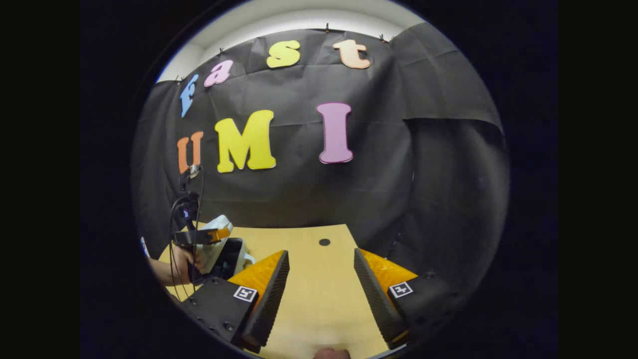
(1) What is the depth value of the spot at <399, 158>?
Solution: ~81.7 centimeters
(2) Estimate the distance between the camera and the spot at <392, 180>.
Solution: ~85.0 centimeters
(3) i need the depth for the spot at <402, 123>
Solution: ~77.2 centimeters
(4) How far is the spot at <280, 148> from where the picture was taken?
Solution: ~76.6 centimeters
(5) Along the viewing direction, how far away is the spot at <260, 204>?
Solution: ~84.7 centimeters
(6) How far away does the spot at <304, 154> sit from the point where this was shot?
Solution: ~76.9 centimeters
